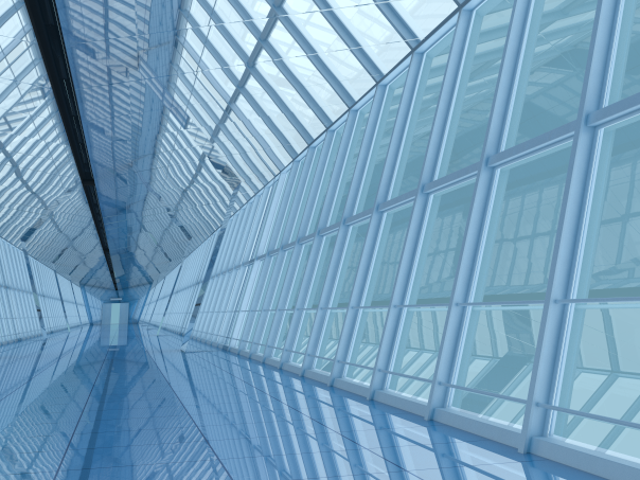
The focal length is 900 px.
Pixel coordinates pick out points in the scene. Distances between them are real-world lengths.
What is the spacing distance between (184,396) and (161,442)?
3895 mm

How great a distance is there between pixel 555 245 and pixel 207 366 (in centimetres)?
1189

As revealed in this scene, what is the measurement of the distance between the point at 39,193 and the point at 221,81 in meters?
11.7

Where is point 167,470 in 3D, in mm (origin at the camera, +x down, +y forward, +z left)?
(1372, 6156, 928)

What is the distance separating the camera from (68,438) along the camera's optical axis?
314 inches

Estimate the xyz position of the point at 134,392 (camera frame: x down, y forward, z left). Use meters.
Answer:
(1.81, 12.22, 2.31)

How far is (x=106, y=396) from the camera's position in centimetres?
1175

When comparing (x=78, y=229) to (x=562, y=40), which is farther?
(x=562, y=40)

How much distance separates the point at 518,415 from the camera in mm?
30883

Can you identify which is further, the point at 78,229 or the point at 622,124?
the point at 622,124

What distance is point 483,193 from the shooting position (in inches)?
334

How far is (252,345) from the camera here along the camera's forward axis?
1998 cm

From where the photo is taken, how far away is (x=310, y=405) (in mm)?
9837

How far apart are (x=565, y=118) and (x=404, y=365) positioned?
15.8 meters

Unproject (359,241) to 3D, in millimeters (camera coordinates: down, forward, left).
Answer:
(-19, 26413, -1145)

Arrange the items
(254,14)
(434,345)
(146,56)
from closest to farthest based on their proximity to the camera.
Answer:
(254,14)
(146,56)
(434,345)

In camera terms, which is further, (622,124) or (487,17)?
(622,124)

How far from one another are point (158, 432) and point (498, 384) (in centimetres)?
2295

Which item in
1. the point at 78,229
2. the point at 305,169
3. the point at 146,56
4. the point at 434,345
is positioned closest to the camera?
the point at 146,56

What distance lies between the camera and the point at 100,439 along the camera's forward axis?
308 inches

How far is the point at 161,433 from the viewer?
7995 mm

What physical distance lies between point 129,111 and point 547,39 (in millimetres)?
28774

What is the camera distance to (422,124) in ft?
101
